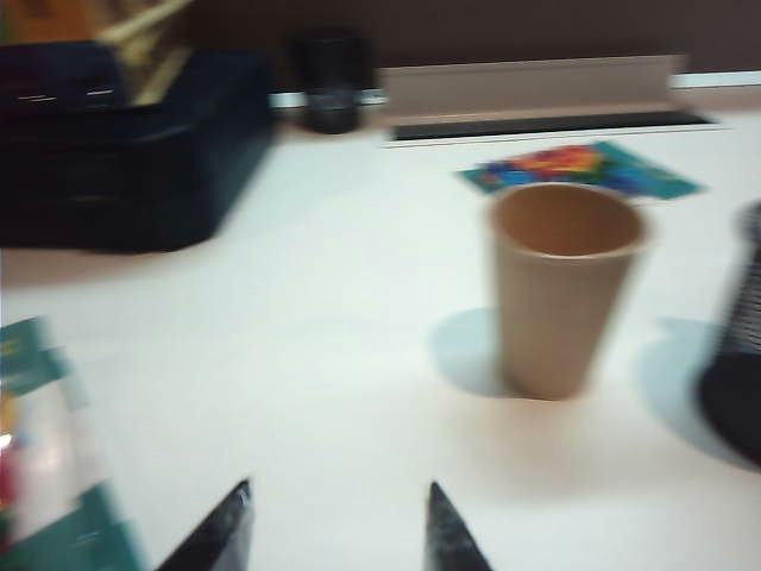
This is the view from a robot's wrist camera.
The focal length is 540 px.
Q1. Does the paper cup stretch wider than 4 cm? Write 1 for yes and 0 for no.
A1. 1

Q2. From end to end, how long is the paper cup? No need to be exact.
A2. It comes to about 11 cm.

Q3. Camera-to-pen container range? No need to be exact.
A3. The depth is 24 cm.

